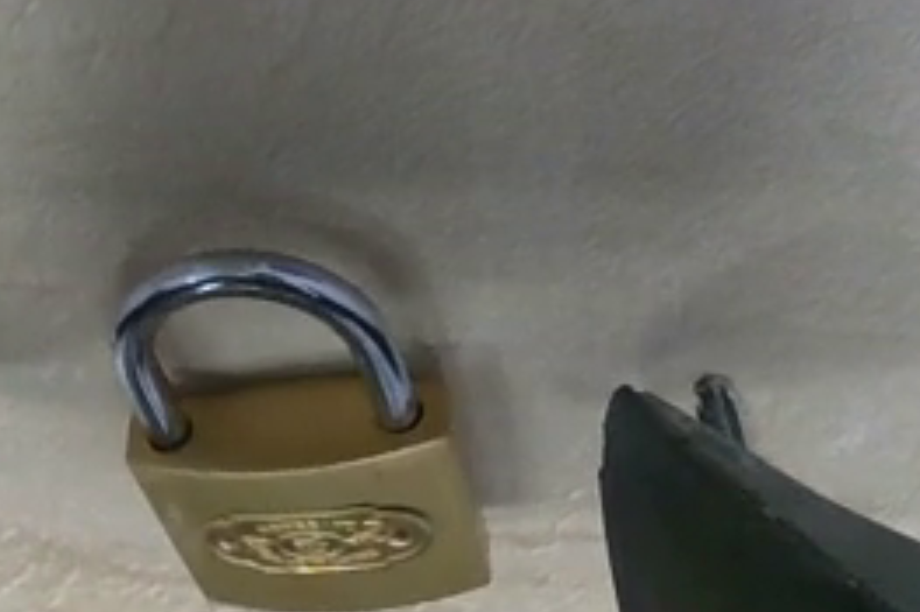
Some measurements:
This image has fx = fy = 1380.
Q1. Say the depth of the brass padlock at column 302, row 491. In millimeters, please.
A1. 151 millimeters

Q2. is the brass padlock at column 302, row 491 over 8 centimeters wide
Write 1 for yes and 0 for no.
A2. 0

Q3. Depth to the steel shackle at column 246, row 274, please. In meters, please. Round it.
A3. 0.14 meters

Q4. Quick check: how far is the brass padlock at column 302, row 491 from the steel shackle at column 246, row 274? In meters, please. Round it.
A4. 0.03 meters

